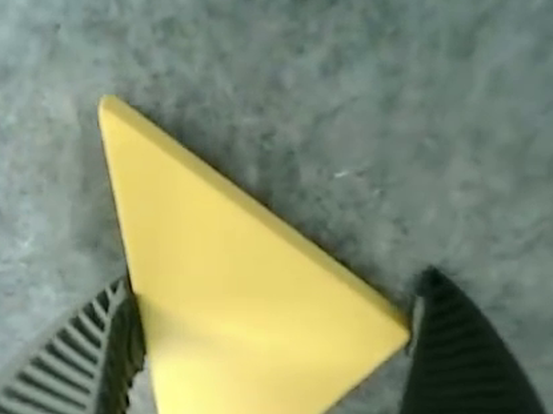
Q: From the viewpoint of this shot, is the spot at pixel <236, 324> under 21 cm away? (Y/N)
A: Y.
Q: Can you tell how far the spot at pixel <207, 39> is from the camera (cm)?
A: Estimated at 9.2 cm.
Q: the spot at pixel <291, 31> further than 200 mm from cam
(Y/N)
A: N.
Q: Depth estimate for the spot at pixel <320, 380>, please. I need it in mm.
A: 115 mm from the camera.
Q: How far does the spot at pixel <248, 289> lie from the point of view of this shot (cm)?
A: About 10.8 cm.
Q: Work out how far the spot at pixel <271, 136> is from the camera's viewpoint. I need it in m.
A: Its depth is about 0.100 m.
